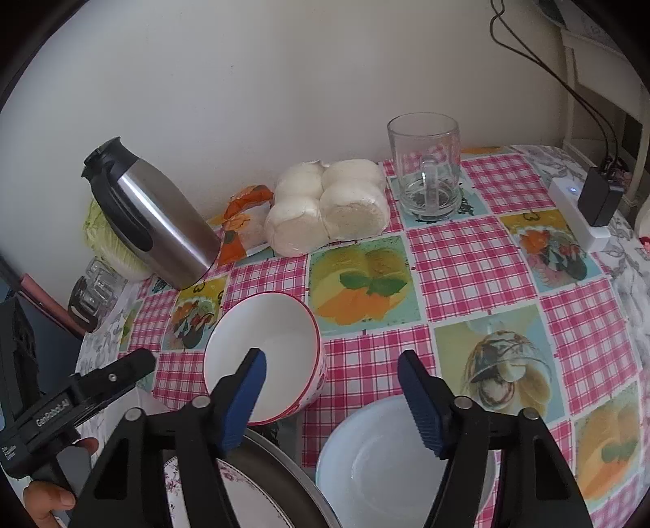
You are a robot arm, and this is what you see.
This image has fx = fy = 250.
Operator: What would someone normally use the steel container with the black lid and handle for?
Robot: Keeping drinks hot and pouring them
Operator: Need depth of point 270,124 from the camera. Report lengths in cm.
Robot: 35.2 cm.
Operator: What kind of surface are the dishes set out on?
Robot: They are on a table covered with a patchwork cloth of pink checks and food pictures.
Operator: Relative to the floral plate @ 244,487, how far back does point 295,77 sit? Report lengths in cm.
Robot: 13.7 cm.
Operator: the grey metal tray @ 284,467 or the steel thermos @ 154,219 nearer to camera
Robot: The grey metal tray.
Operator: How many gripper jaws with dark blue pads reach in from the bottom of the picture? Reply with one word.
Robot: Two
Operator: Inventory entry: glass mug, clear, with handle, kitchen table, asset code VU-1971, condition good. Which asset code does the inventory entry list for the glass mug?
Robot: The glass mug is listed under asset code VU-1971.
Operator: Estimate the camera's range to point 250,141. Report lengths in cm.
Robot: 37.4 cm.
